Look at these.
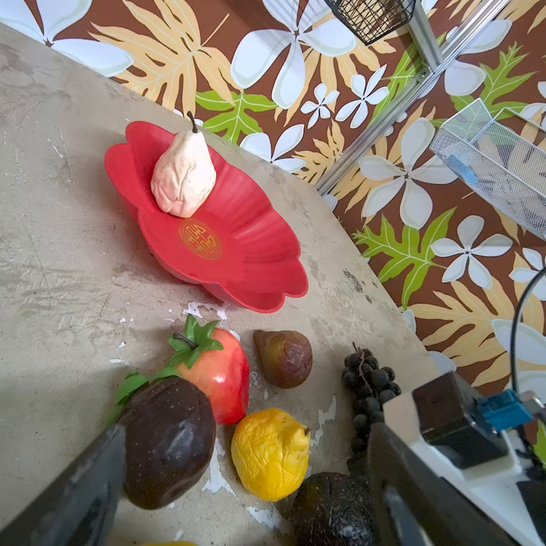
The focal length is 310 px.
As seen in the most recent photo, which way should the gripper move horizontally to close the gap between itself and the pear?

Left.

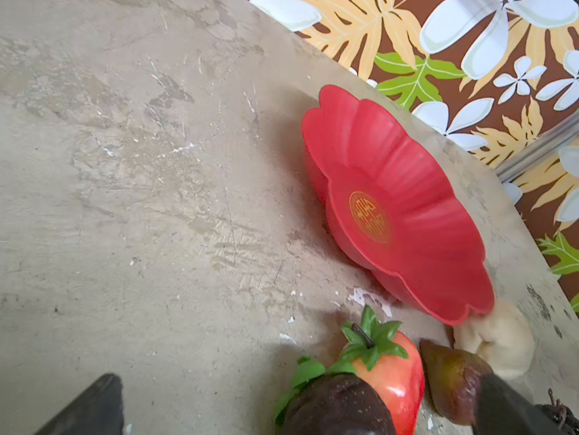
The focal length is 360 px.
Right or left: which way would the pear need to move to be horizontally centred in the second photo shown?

Left.

